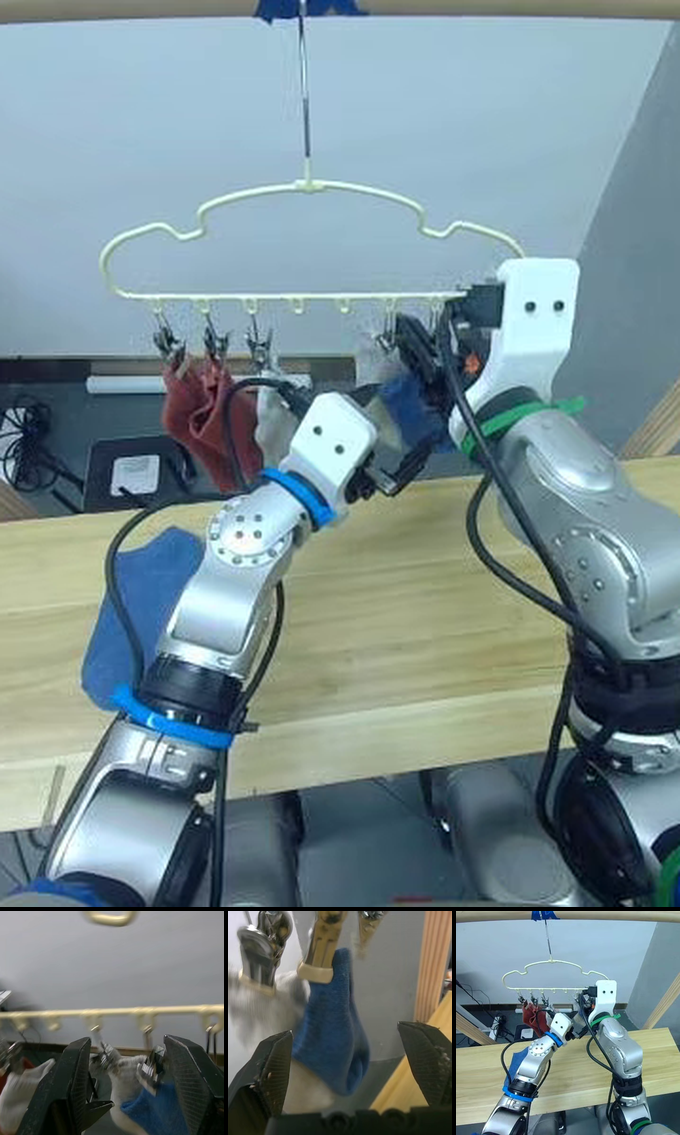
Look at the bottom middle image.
What's the additional depth of pixel 421,978 compared with pixel 411,1047?
1) 17.1 centimetres
2) 11.1 centimetres
3) 40.9 centimetres
4) 26.5 centimetres
=> 4
Of pixel 435,926 and pixel 266,1056, which sits deeper in the scene?
1) pixel 435,926
2) pixel 266,1056
=> 1
Report the depth value at pixel 422,1030.
1) 8.3 centimetres
2) 5.1 centimetres
=> 1
Distance of pixel 411,1063 from the lens?
1) 20.0 centimetres
2) 9.5 centimetres
=> 2
i need the depth for pixel 261,1101
1) 6.3 centimetres
2) 3.2 centimetres
=> 1
